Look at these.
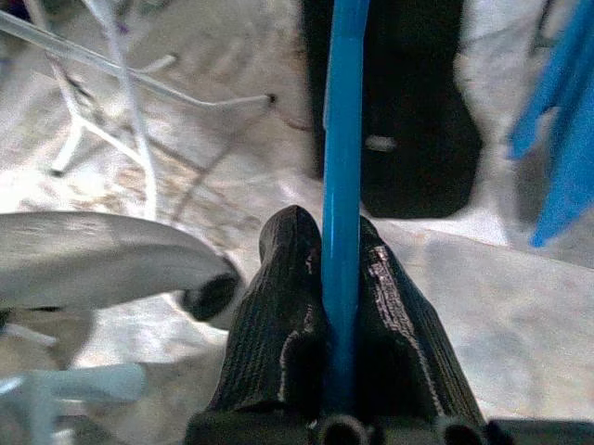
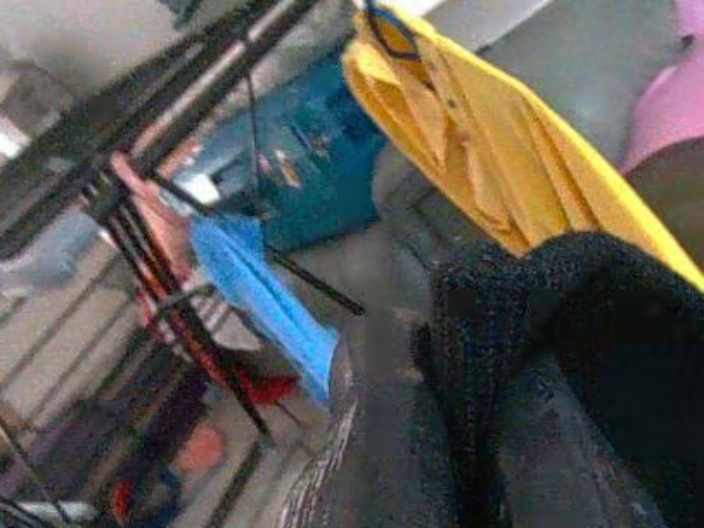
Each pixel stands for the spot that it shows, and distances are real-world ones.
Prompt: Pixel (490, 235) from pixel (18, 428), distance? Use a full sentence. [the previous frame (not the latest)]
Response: The direct distance between pixel (490, 235) and pixel (18, 428) works out to 94.9cm.

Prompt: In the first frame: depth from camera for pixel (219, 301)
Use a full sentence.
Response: The camera's distance to pixel (219, 301) comes out to 52.4cm.

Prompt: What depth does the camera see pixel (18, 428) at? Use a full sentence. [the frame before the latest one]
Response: Pixel (18, 428) has a depth from the camera of 62.2cm.

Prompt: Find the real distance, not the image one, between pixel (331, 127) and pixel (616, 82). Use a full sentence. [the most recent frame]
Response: The Euclidean distance from pixel (331, 127) to pixel (616, 82) measures 45.9cm.

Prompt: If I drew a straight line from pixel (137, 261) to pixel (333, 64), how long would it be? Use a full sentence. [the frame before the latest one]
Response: Pixel (137, 261) and pixel (333, 64) are 37.5cm apart.

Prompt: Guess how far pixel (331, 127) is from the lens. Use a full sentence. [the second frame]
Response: Pixel (331, 127) is at a depth of 114.8cm.

